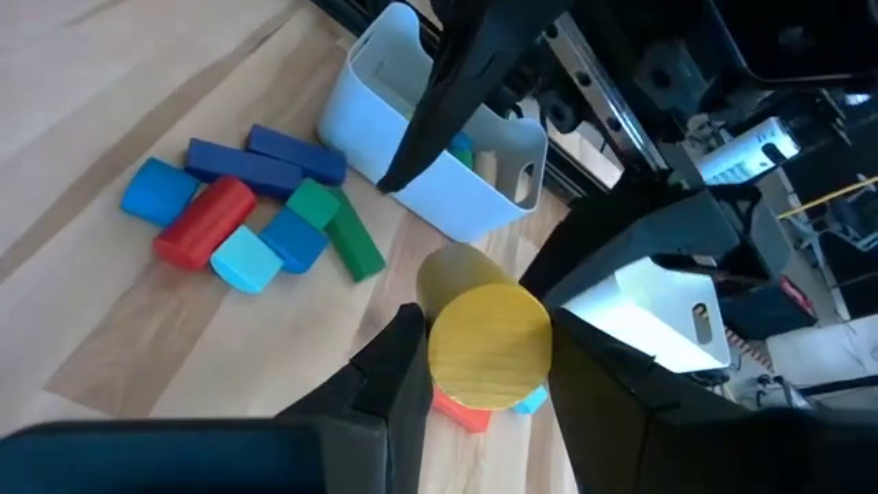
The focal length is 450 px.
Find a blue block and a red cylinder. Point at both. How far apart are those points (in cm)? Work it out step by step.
Blue block: pixel (159, 191), depth ≈ 26.7 cm
Red cylinder: pixel (199, 231), depth ≈ 26.3 cm
Difference in the image plane ≈ 3.6 cm
Depth difference = 26.7 - 26.3 = 0.4 cm
Distance = √(difference in the image plane² + depth difference²) = √(3.6² + 0.4²) = 3.6 cm
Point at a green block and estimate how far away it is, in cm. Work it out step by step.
Pixel: (312, 201)
Opposite edges: (297, 190), (332, 218)
Size in the image = √((332 - 297)² + (218 - 190)²) = 45 px
Actual size ≈ 3.1 cm
Distance from the camera = focal length × actual size / size in the image = 450 × 3.1 / 45 = 31.0 cm
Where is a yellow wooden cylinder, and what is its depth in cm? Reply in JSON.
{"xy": [489, 349], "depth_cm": 9.7}
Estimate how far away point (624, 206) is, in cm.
17.6
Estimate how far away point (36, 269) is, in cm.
22.8
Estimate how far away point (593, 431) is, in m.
0.076
